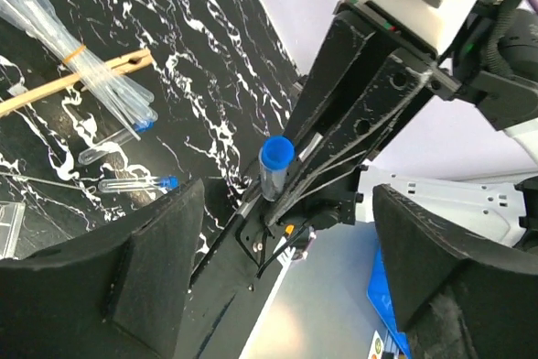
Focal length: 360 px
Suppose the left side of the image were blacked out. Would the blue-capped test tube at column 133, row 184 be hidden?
yes
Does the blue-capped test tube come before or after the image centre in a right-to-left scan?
after
